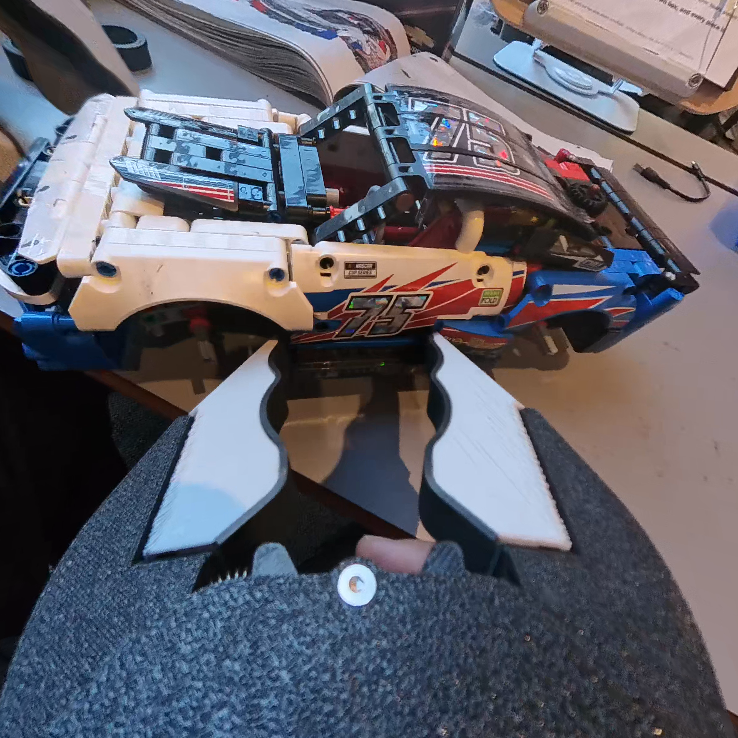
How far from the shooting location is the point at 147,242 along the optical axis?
0.099 meters

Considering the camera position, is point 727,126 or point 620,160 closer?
point 620,160

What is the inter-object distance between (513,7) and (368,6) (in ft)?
0.559

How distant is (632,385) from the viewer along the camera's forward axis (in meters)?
0.225

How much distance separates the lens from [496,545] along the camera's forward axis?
62 mm

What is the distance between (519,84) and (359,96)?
18.86 inches

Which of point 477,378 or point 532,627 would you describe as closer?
point 532,627

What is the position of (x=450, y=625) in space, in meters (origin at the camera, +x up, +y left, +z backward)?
(-0.036, -0.011, -0.047)

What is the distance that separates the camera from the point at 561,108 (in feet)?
1.514

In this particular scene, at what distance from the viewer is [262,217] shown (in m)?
0.120

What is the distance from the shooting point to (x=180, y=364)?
0.506 ft

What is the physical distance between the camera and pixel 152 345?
6.08 inches

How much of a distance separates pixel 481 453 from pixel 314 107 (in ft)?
1.135

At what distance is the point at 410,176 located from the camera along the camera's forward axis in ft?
0.376

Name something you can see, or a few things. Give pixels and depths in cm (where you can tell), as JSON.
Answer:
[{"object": "raised black hood panel", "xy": [203, 161], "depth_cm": 11.9}, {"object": "black tyre", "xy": [127, 44], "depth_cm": 25.0}, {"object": "lego race car", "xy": [306, 247], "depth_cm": 11.3}, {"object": "cable", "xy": [654, 176]}, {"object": "open instruction book", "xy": [289, 27], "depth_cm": 30.1}, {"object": "grey table", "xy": [609, 446], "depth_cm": 19.4}]

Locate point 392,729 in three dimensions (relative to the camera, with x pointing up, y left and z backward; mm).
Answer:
(-42, -3, -39)

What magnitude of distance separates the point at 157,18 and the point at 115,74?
0.229 meters

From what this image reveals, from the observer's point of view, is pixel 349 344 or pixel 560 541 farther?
pixel 349 344
